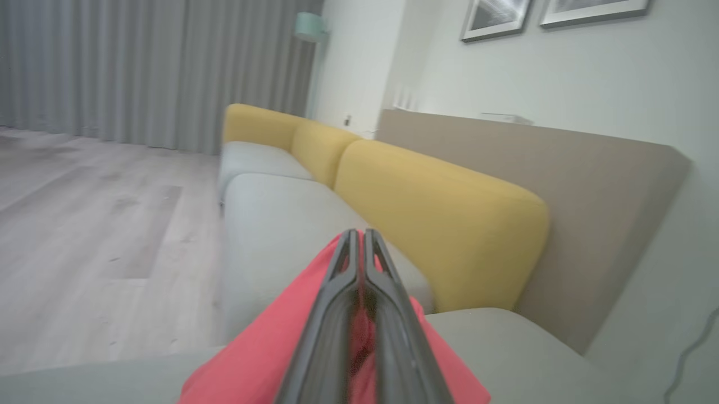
1. How far back from the lens is the point at x=547, y=256? Use a full sentence.
The depth of the point at x=547, y=256 is 3.0 ft.
2. The point at x=372, y=165 is how far from the camera? Use a full sentence.
Relative to the camera, the point at x=372, y=165 sits at a depth of 4.5 ft.
3. Quick one: depth of the point at x=291, y=192? Use a full sentence.
The point at x=291, y=192 appears at a camera distance of 4.3 ft.
4. Is the point at x=231, y=181 more in the foreground than the point at x=640, y=319? Write 1 for yes and 0 for no.
0
5. checking depth order, the point at x=98, y=141 or the point at x=305, y=145 nearer the camera? Use a full sentence.
Checking the point at x=98, y=141 against the point at x=305, y=145, the one with less depth is the point at x=305, y=145.
6. Could you tell me how far apart the point at x=291, y=192 and the point at x=305, y=145 really are? Use a full sentence.
From the point at x=291, y=192 to the point at x=305, y=145 it is 3.7 ft.
